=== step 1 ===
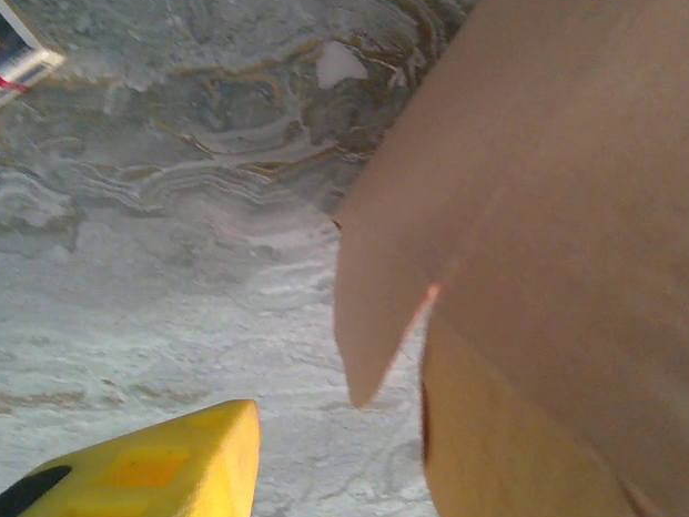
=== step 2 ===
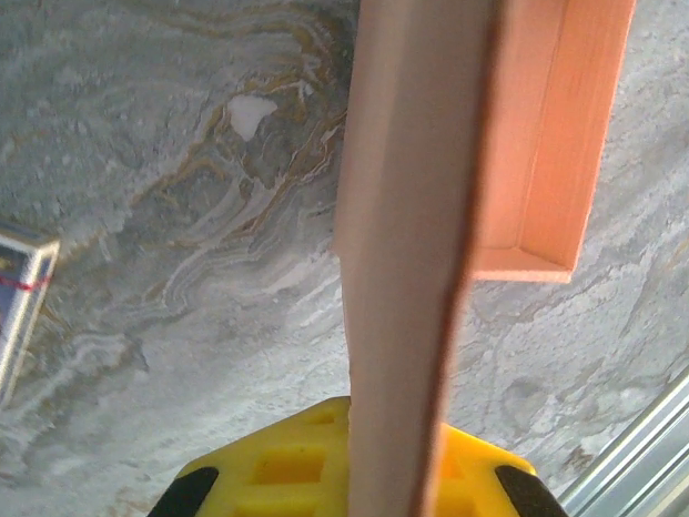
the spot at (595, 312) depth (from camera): 24.9 centimeters
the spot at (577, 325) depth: 24.9 centimeters
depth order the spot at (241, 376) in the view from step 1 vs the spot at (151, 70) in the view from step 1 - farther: the spot at (241, 376) in the view from step 1
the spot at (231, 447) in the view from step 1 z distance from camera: 7.5 centimeters
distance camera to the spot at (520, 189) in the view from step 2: 21.7 centimeters
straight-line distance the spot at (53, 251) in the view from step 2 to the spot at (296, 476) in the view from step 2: 17.7 centimeters
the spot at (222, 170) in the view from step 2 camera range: 20.2 centimeters
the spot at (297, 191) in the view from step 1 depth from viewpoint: 19.5 centimeters
